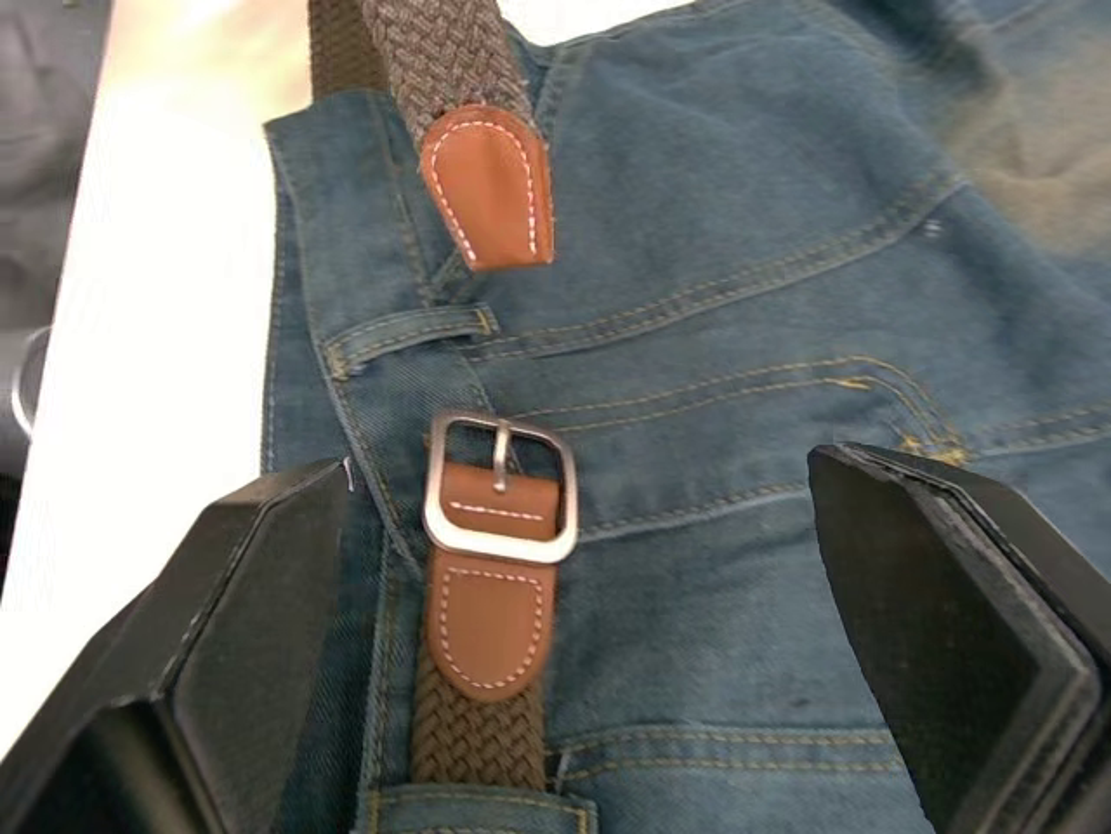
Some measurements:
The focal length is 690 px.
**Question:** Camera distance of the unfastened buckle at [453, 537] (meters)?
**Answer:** The camera is 0.146m from the unfastened buckle at [453, 537].

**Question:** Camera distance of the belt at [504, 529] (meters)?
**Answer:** The camera is 0.151m from the belt at [504, 529].

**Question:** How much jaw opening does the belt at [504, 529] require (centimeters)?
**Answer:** I'd put it at 2.7cm.

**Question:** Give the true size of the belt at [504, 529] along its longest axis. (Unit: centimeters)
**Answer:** Somewhere around 7.8cm.

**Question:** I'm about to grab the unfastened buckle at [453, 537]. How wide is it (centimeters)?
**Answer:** I'd put it at 3.5cm.

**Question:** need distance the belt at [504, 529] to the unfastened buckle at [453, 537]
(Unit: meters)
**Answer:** Somewhere around 0.011m.

